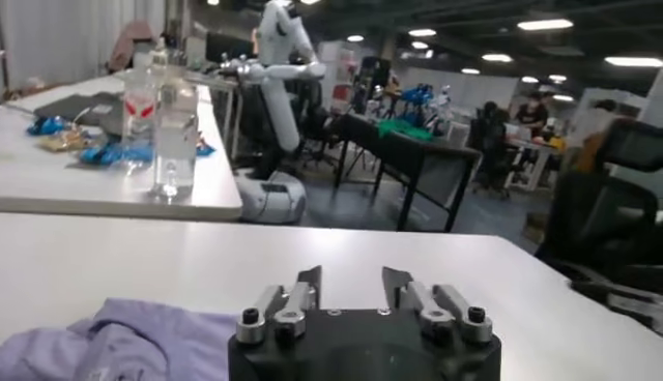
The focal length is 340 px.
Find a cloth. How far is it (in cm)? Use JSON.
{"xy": [137, 31], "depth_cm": 399.8}
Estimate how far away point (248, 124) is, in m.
2.939
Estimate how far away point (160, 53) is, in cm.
184.7
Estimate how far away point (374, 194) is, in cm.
355.7
